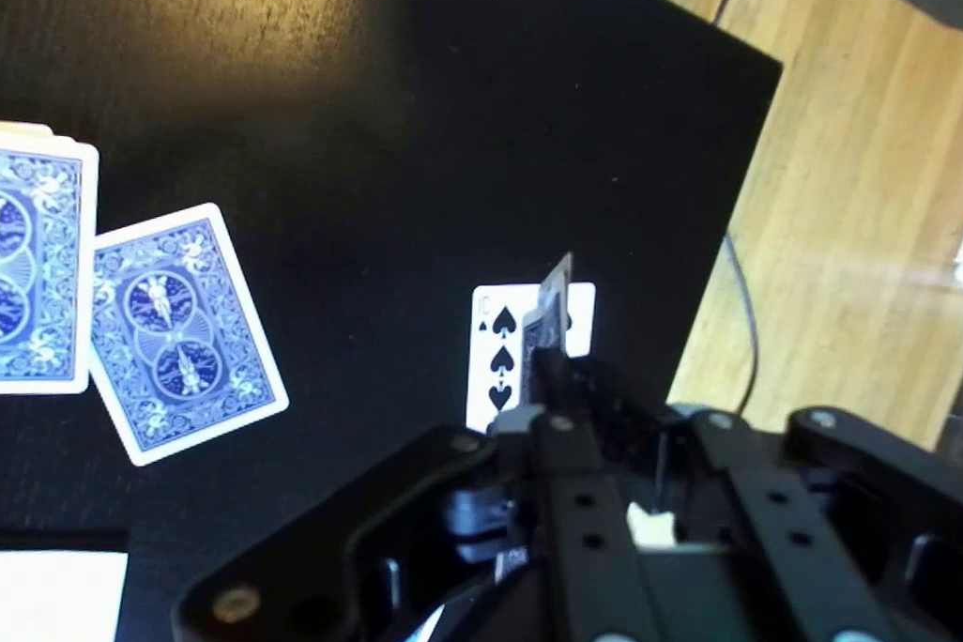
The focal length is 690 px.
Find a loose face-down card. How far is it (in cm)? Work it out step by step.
Position in the image: (185, 337)
Edges: (131, 225), (208, 439)
Size in pixels = √((208 − 131)² + (439 − 225)²) = 227 px
Real size ≈ 8.9 cm
Distance from the camera = focal length × real size ÷ size in pixels = 690 × 8.9 ÷ 227 = 27.1 cm
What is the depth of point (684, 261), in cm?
35.1
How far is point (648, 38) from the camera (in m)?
0.316
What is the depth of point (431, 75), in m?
0.283
